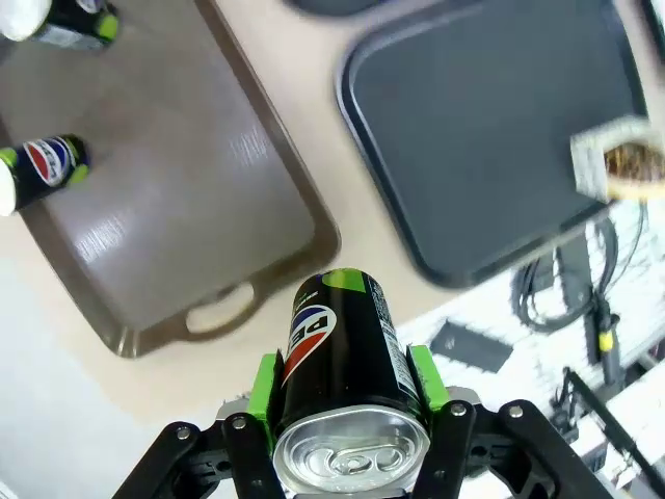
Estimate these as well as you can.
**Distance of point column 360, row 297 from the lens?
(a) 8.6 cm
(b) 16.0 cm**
b

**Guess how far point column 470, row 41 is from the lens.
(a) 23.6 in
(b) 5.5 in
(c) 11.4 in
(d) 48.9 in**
c

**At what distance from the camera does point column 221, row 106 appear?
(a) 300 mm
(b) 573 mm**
a

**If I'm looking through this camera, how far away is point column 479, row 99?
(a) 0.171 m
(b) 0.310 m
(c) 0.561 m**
b

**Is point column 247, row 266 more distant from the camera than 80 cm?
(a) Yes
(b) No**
b

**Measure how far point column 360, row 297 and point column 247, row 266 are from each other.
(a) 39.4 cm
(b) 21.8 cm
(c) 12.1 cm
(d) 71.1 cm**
b

